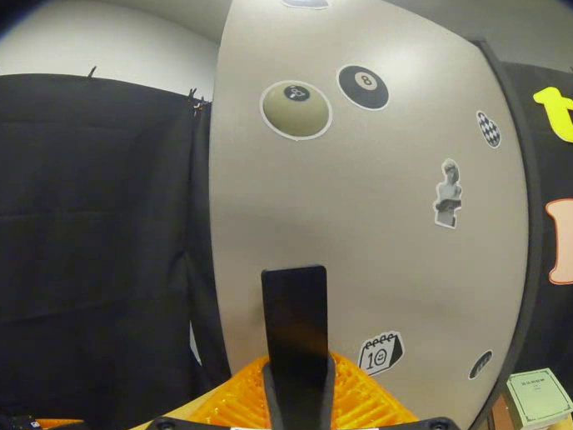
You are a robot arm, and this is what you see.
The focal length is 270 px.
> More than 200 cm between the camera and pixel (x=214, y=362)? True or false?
False
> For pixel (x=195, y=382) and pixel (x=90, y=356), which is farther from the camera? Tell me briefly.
Comparing pixel (x=90, y=356) and pixel (x=195, y=382), the more distant object is pixel (x=195, y=382).
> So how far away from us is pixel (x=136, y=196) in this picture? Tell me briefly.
Along the camera's viewing axis, pixel (x=136, y=196) is 107.8 cm out.
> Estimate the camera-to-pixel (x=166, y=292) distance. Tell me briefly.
Relative to the camera, pixel (x=166, y=292) sits at a depth of 111.3 cm.
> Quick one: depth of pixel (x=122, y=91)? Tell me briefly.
The estimated depth of pixel (x=122, y=91) from the camera is 102.4 cm.
